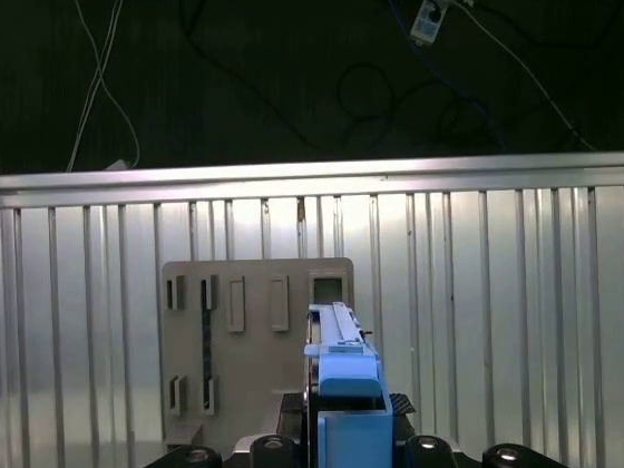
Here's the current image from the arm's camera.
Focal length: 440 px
What distance separates the spot at pixel (187, 378) from the camera?
=> Around 47.6 cm.
how far away is the spot at pixel (178, 71) from the camera in this shot
=> Roughly 134.3 cm from the viewpoint.
What's the camera depth reading for the spot at pixel (75, 236)?
=> Approximately 49.0 cm.
Please determine how far apart the spot at pixel (224, 134) and the spot at pixel (379, 332) are.
=> approx 100.7 cm
What's the depth to the spot at pixel (379, 332)?
=> That's 48.1 cm.
The spot at pixel (313, 183) is how far from the camera?
=> It's roughly 49.0 cm from the lens.
Give the 3D distance separating the spot at pixel (75, 236) and the spot at pixel (280, 139).
=> They're about 90.7 cm apart.
How far is the spot at pixel (280, 139) from me, looking through this camera?
=> 133.5 cm from the camera.
